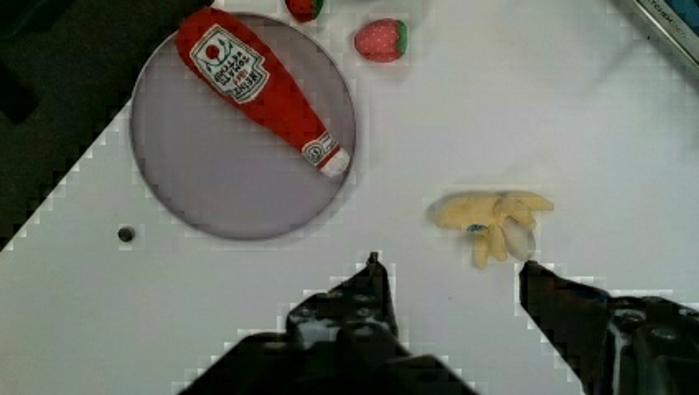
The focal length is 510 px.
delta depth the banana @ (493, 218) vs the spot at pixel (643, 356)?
47.4 cm
